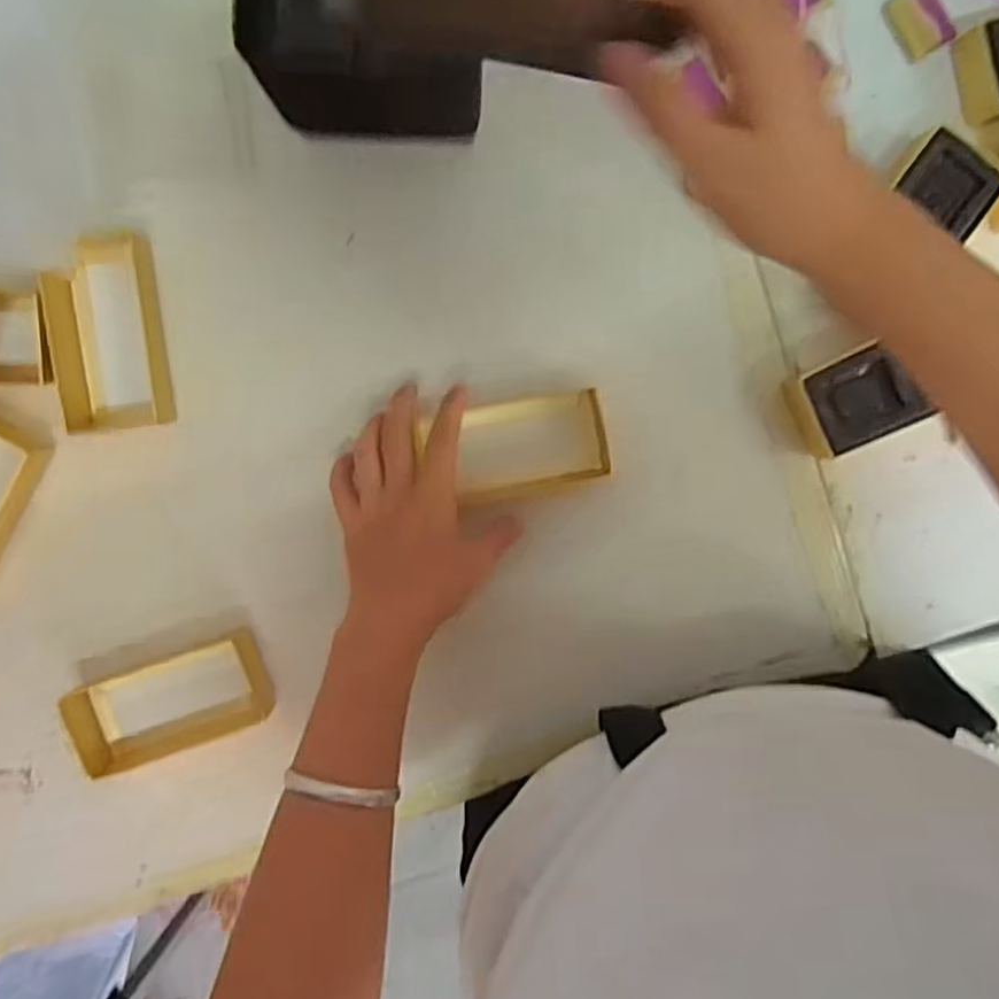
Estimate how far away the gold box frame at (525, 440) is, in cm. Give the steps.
Endpoints: (460, 460), (607, 433)
Real span ≈ 9.6 cm
Span in the image = √((607 - 460)² + (460 - 433)²) = 149 px
Focal length ≈ 770 px
Distance from the camera = focal length × real span / span in the image = 770 × 9.6 / 149 = 49.6 cm
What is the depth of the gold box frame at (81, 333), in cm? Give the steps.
Endpoints: (89, 236), (120, 430)
Real span ≈ 12.0 cm
Span in the image = √((120 - 89)² + (430 - 236)²) = 196 px
Distance from the camera = focal length × real span / span in the image = 770 × 12.0 / 196 = 47.1 cm
